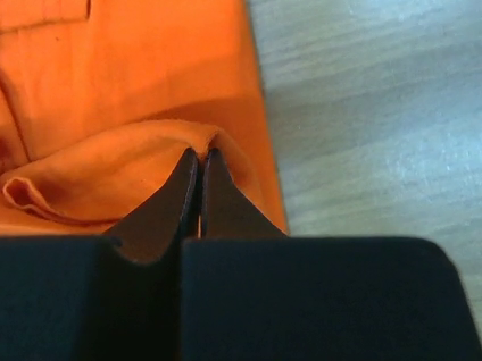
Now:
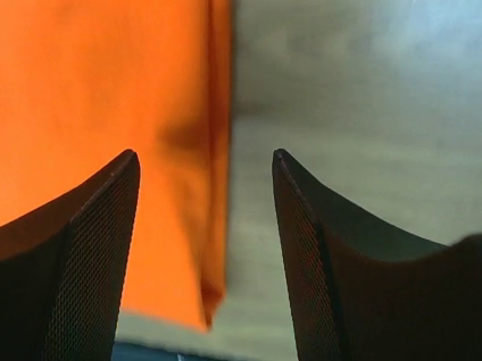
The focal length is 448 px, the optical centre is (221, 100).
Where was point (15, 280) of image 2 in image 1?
on the gripper
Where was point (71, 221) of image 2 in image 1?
on the gripper
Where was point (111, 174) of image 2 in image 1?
on the gripper
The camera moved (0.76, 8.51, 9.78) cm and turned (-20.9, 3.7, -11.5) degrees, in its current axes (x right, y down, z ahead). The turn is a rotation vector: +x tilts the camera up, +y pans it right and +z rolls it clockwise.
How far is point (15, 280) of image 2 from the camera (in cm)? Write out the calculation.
Same point in image 1: it moves with the camera, so can't triangulate
Depth ≈ 6.3 cm
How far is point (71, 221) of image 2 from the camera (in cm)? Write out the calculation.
Same point in image 1: it moves with the camera, so can't triangulate
Depth ≈ 8.8 cm
